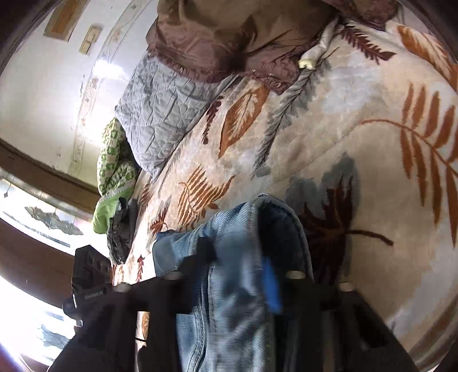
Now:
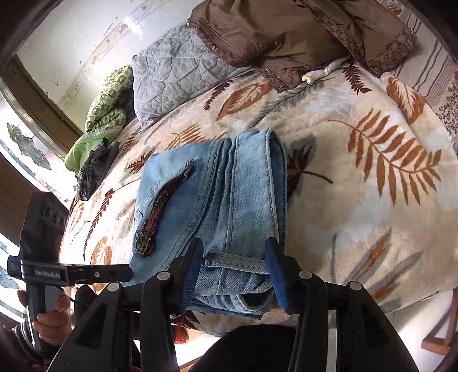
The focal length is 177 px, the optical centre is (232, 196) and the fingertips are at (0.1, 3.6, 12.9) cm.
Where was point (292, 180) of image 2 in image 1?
[336, 248]
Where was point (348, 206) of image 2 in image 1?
[417, 279]
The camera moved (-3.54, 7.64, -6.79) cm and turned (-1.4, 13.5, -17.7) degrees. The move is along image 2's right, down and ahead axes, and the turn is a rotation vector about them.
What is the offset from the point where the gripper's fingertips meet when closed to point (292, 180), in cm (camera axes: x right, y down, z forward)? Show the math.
In image 1: (336, 248)
Lens distortion: too large to triangulate
Depth ≈ 20.0 cm
Right of the camera ≈ 7.1 cm
Down from the camera ≈ -1.9 cm
From the fingertips = (right, down, depth) - fingertips = (7.1, -1.9, 20.0) - (0.1, 3.6, 12.9) = (7.0, -5.5, 7.1) cm
Between the fingers? no
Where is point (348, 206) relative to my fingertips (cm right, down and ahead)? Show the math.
In image 1: (417, 279)
Lens distortion: too large to triangulate
Depth ≈ 15.3 cm
Right of the camera ≈ 12.0 cm
Down from the camera ≈ 1.0 cm
From the fingertips = (right, down, depth) - fingertips = (12.0, 1.0, 15.3) - (0.1, 3.6, 12.9) = (11.9, -2.6, 2.4) cm
Between the fingers? no
